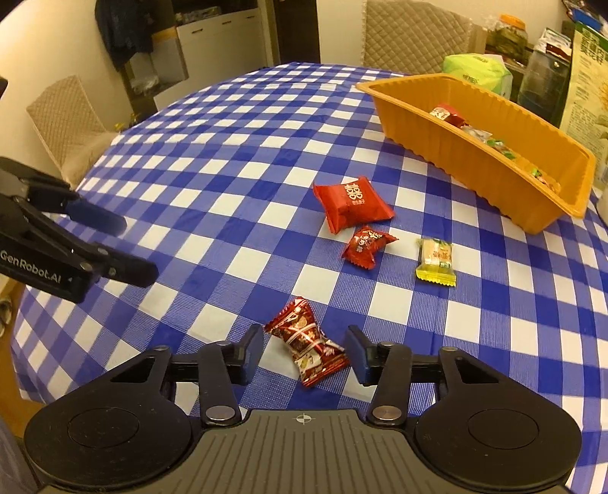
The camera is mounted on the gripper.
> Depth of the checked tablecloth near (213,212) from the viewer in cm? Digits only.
26
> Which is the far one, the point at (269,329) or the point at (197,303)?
point at (197,303)
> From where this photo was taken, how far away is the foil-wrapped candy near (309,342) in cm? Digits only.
16
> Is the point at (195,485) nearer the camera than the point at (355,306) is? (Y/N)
Y
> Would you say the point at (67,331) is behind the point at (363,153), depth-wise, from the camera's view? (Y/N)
N
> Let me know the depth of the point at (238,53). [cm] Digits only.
218
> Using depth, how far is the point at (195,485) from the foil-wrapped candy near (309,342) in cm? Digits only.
13
